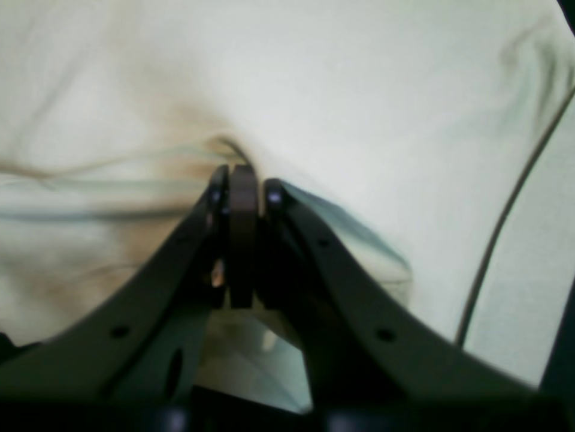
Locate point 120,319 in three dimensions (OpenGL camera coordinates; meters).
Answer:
(-0.031, -0.019, -0.058)

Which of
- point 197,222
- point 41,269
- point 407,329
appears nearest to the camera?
point 407,329

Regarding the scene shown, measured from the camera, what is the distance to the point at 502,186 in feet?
0.572

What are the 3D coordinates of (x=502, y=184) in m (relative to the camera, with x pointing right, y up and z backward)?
(0.105, 0.016, -0.174)

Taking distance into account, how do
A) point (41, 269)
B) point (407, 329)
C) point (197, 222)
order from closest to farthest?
point (407, 329)
point (197, 222)
point (41, 269)

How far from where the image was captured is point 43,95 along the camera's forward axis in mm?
157

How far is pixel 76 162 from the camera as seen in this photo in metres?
0.158

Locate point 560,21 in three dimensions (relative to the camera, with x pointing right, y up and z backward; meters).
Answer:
(0.133, 0.095, -0.174)

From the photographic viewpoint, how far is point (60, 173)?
0.495 feet

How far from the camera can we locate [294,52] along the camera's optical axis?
0.166 m

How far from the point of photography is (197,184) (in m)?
0.146

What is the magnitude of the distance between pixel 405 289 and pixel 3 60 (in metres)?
0.240

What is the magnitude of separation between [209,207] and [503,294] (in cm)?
16.0

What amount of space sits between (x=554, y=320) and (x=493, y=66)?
0.426ft

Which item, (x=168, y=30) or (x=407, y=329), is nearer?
(x=407, y=329)

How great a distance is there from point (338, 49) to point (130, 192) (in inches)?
4.85

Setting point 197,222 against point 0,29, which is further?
point 0,29

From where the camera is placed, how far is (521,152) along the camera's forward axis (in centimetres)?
17.5

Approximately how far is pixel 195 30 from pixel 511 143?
16.7cm

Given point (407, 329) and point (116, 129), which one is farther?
point (116, 129)

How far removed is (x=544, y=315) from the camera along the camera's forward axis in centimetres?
17.8

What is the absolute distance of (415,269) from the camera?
6.81 inches

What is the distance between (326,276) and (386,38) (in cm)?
14.4
